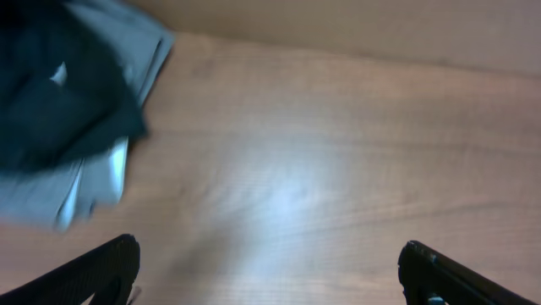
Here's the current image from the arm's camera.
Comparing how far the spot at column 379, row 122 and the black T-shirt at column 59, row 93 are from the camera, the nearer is the black T-shirt at column 59, row 93.
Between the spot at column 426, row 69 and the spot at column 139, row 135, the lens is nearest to the spot at column 139, row 135.
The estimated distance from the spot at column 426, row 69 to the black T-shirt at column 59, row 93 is 564 millimetres.
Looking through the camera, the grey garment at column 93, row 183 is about 315 millimetres away.
